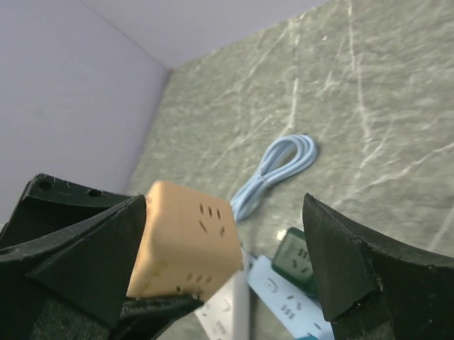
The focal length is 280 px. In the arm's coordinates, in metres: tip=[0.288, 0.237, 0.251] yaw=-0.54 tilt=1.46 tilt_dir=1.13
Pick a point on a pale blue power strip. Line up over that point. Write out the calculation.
Pale blue power strip: pixel (300, 314)
Going straight down, the gripper lands at: (373, 271)
Error right in the picture ≈ -0.079 m
Error up in the picture ≈ -0.041 m
Picture right, in the arm's axes = (cos(yaw), sin(yaw)) = (cos(-0.54), sin(-0.54)) = (0.858, -0.514)
Picture up, in the arm's axes = (-sin(yaw), cos(yaw)) = (0.514, 0.858)
Move = error right * picture right + error up * picture up = -0.079 * (0.858, -0.514) + (-0.041) * (0.514, 0.858) = (-0.089, 0.005) m
Goal = tip + move = (0.288, 0.237) + (-0.089, 0.005) = (0.199, 0.242) m
Distance to move = sqrt((-0.089)^2 + 0.005^2) = 0.089 m
Lined up already (within 0.02 m)? 0.089 >= 0.02, so no
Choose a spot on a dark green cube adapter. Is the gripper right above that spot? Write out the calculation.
Dark green cube adapter: pixel (292, 265)
Going straight down, the gripper lands at: (373, 271)
Error right in the picture ≈ -0.067 m
Error up in the picture ≈ 0.007 m
Picture right, in the arm's axes = (cos(yaw), sin(yaw)) = (cos(-0.54), sin(-0.54)) = (0.858, -0.514)
Picture up, in the arm's axes = (-sin(yaw), cos(yaw)) = (0.514, 0.858)
Move = error right * picture right + error up * picture up = -0.067 * (0.858, -0.514) + 0.007 * (0.514, 0.858) = (-0.054, 0.040) m
Goal = tip + move = (0.288, 0.237) + (-0.054, 0.040) = (0.234, 0.277) m
Distance to move = sqrt((-0.054)^2 + 0.040^2) = 0.067 m
Lined up (within 0.02 m)? 0.067 >= 0.02, so no
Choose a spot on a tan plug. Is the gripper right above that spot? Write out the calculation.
Tan plug: pixel (189, 249)
Going straight down, the gripper lands at: (373, 271)
Error right in the picture ≈ -0.022 m
Error up in the picture ≈ -0.021 m, after correcting for the viewing angle (in raw pixels, the point is above the landing spot)
Picture right, in the arm's axes = (cos(yaw), sin(yaw)) = (cos(-0.54), sin(-0.54)) = (0.858, -0.514)
Picture up, in the arm's axes = (-sin(yaw), cos(yaw)) = (0.514, 0.858)
Move = error right * picture right + error up * picture up = -0.022 * (0.858, -0.514) + (-0.021) * (0.514, 0.858) = (-0.030, -0.007) m
Goal = tip + move = (0.288, 0.237) + (-0.030, -0.007) = (0.258, 0.230) m
Distance to move = sqrt((-0.030)^2 + (-0.007)^2) = 0.031 m
Lined up (within 0.02 m)? 0.031 >= 0.02, so no
